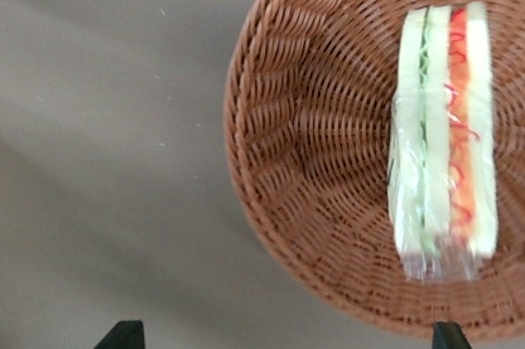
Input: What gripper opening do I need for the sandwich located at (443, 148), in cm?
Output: 5.4 centimetres
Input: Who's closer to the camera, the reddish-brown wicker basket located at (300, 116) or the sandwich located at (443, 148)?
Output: The sandwich
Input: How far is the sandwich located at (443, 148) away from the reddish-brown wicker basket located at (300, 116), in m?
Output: 0.126 metres
